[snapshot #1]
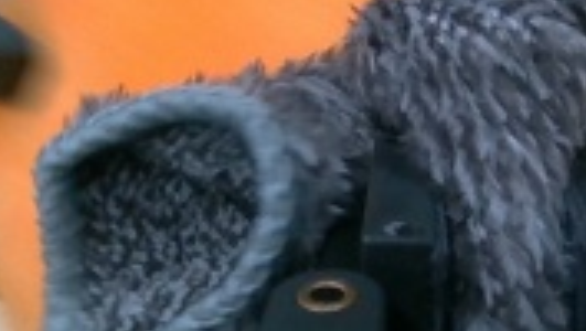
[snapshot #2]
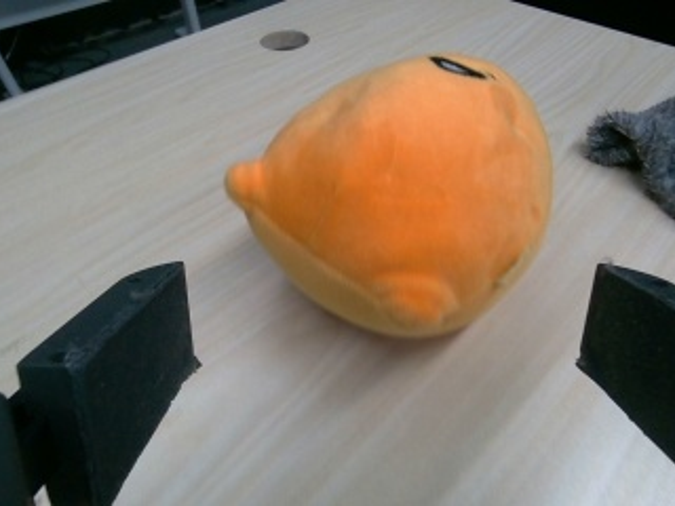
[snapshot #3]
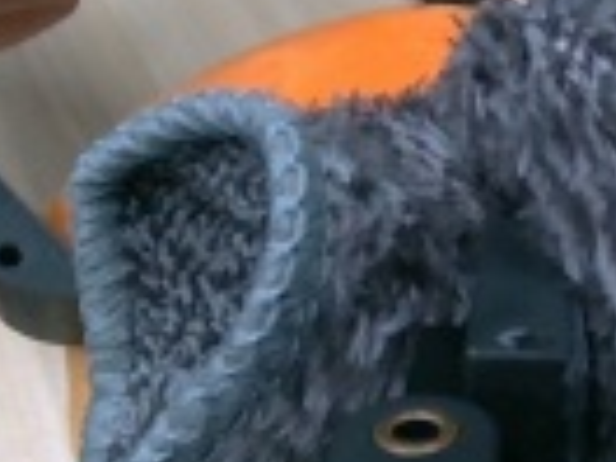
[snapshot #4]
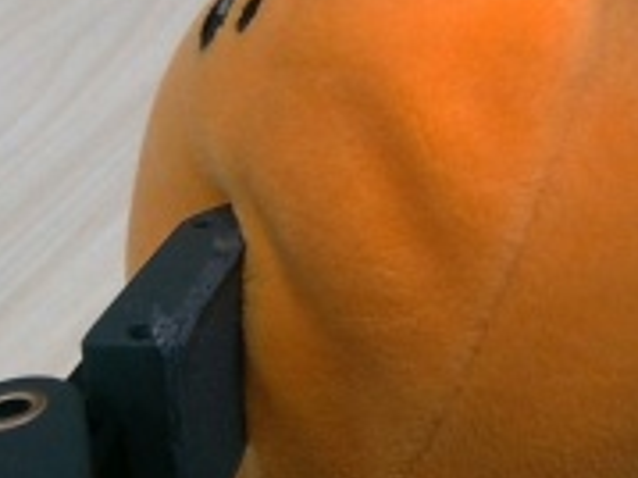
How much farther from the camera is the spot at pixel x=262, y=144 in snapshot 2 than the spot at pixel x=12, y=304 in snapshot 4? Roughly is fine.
3 in
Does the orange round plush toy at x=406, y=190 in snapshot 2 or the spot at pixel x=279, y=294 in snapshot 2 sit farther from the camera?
the spot at pixel x=279, y=294 in snapshot 2
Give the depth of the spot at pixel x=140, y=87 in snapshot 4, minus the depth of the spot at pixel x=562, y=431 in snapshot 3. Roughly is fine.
10 in
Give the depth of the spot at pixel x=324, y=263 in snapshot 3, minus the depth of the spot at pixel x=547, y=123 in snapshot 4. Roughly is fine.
1 in
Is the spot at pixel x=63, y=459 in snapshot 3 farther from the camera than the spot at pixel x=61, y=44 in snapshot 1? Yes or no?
yes
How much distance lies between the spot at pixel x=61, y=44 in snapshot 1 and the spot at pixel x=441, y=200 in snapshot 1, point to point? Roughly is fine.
approximately 3 in
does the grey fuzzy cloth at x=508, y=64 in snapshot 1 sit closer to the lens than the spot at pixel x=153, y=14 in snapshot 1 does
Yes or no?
yes
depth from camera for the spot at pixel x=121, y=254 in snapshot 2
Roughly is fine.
approximately 11 in
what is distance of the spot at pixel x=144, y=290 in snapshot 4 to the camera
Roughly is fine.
approximately 3 in
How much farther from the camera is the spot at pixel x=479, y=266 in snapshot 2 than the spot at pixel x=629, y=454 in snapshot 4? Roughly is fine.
4 in
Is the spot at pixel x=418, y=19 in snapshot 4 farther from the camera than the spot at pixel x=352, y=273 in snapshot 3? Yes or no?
no
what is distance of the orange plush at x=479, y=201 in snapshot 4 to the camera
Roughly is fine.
approximately 3 in
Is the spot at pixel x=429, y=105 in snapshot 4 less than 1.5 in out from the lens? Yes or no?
no
